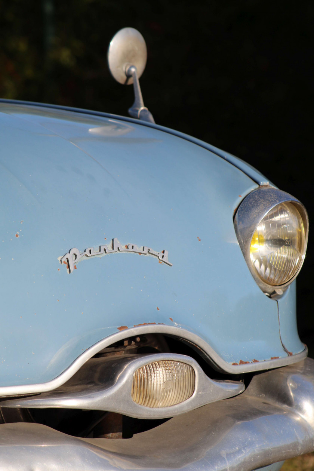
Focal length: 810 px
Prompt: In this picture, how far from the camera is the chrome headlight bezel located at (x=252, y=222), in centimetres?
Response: About 145.6 cm.

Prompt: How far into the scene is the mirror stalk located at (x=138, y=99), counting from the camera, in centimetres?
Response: About 201.3 cm.

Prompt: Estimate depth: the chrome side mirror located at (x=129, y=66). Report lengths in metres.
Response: About 2.054 m.

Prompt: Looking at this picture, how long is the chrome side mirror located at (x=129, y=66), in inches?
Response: About 9.2 in.

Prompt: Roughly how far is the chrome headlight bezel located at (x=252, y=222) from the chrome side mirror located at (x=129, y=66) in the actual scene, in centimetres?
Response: About 76.2 cm.

